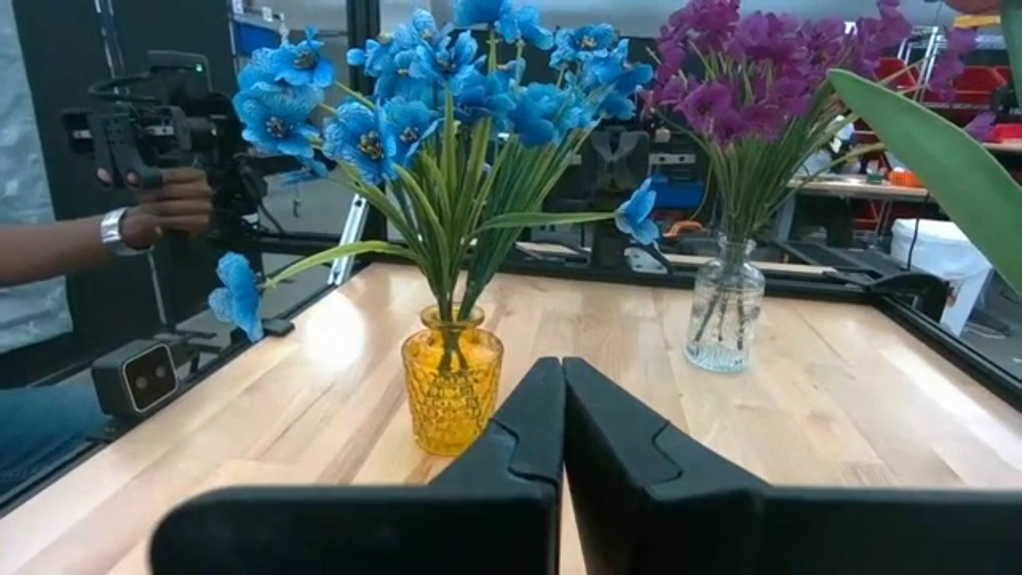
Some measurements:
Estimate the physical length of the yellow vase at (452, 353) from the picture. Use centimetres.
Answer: About 9.7 centimetres.
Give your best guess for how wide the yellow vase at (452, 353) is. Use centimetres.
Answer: I'd estimate 6.3 centimetres.
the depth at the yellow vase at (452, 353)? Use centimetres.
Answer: I'd estimate 35.1 centimetres.
